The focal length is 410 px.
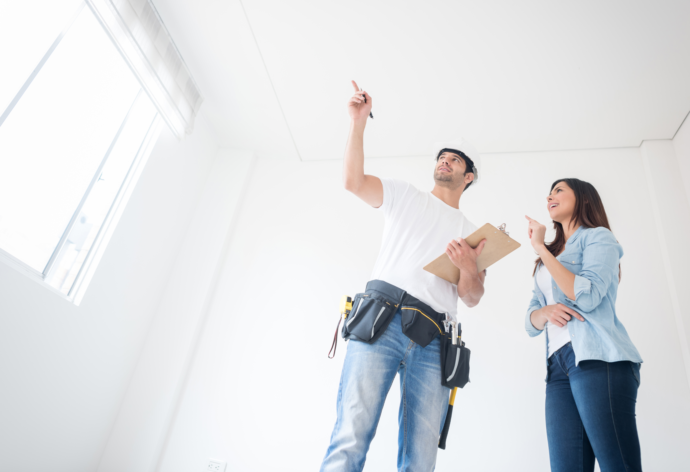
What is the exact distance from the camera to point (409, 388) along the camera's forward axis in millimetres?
1249

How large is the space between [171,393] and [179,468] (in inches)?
16.4

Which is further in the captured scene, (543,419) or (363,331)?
(543,419)

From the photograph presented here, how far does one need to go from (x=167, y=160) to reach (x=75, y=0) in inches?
38.9

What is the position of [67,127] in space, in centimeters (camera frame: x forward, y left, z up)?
(204, 137, 53)

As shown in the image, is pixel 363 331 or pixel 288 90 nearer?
pixel 363 331

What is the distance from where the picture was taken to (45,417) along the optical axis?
198cm

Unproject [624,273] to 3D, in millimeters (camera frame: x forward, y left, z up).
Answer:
(2311, -1563, -212)

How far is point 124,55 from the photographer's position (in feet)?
7.30

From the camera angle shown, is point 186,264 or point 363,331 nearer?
point 363,331

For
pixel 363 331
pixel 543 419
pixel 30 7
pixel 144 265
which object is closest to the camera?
pixel 363 331

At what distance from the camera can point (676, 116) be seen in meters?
2.43

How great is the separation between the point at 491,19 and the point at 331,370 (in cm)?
210

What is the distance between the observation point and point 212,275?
2857 mm

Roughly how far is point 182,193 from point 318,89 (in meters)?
1.19

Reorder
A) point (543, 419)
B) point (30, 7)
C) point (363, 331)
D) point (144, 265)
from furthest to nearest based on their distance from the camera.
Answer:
point (144, 265) > point (543, 419) > point (30, 7) > point (363, 331)

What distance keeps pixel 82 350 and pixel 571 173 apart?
3057 millimetres

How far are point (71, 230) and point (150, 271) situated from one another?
0.61 meters

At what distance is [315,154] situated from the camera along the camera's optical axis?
322cm

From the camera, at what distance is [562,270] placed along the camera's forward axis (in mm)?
1403

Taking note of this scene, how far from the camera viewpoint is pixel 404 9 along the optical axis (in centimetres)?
212

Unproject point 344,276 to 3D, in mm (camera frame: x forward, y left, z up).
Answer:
(2727, 2, -269)

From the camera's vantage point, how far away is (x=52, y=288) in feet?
6.48
